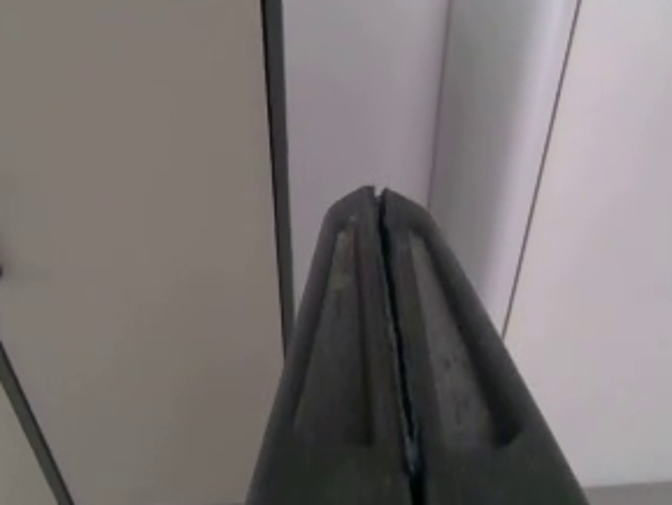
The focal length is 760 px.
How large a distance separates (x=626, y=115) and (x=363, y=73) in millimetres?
324

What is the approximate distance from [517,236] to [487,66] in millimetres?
144

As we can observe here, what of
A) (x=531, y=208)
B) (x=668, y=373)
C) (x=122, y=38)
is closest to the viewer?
(x=122, y=38)

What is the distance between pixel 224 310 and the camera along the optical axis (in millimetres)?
615

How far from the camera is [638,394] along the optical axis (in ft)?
2.431

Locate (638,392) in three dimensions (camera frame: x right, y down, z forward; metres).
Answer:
(0.292, 0.135, 0.738)

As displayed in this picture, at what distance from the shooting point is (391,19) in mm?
739

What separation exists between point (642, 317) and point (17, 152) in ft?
1.708

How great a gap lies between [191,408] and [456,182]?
1.091 feet

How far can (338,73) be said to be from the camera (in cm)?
77.4

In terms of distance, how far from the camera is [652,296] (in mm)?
644

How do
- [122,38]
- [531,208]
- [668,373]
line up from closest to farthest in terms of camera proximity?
[122,38] → [531,208] → [668,373]

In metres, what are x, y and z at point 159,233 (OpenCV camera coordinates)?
(-0.131, -0.013, 0.555)

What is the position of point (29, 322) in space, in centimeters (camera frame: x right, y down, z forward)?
(-24.9, 5.7, 60.6)

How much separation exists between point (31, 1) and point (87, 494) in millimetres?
542

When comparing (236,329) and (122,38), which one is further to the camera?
(236,329)

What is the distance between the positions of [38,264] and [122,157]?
123 millimetres

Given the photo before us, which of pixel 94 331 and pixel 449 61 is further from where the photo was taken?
pixel 449 61

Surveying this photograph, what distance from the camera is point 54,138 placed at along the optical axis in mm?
492

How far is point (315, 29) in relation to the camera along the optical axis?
29.08 inches

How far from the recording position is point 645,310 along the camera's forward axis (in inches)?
25.78

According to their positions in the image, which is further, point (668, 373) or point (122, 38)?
point (668, 373)

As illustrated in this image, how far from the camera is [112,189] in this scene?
0.524 meters
